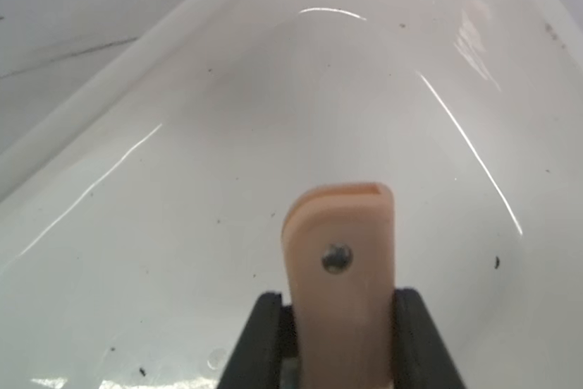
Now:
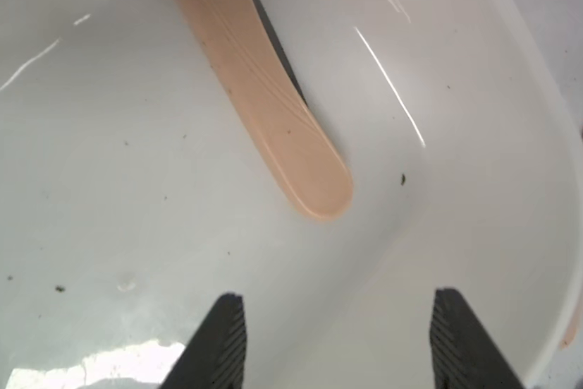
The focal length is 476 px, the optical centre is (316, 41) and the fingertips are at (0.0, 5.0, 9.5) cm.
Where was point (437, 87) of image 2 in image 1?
[535, 169]
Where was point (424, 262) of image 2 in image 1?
[526, 362]
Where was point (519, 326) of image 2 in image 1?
out of view
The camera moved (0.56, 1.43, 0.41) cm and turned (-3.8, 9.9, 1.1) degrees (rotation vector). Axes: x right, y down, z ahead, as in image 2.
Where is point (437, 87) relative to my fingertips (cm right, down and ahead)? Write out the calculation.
Same point in image 1: (535, 169)
Lens distortion: small, but non-square pixels can throw off triangulation
Estimated depth ≈ 17.6 cm
Right of the camera = (x − centre x) × depth ÷ focal length = (437 − 316) × 17.6 ÷ 476 = 4.5 cm
Down from the camera = (y − centre y) × depth ÷ focal length = (87 − 41) × 17.6 ÷ 476 = 1.7 cm
Offset = (right, down, depth) − fingertips = (4.5, 1.7, 17.6) − (0.0, 5.0, 9.5) = (4.5, -3.3, 8.1) cm
If I closed now, would that point be between the fingertips? no
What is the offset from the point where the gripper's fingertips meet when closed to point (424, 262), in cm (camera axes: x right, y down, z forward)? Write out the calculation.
Same point in image 1: (526, 362)
Lens distortion: small, but non-square pixels can throw off triangulation
Estimated depth ≈ 18.7 cm
Right of the camera ≈ 4.2 cm
Down from the camera ≈ 8.2 cm
Offset = (right, down, depth) − fingertips = (4.2, 8.2, 18.7) − (0.0, 5.0, 9.5) = (4.2, 3.2, 9.2) cm
If I closed now, would that point be between the fingertips? no
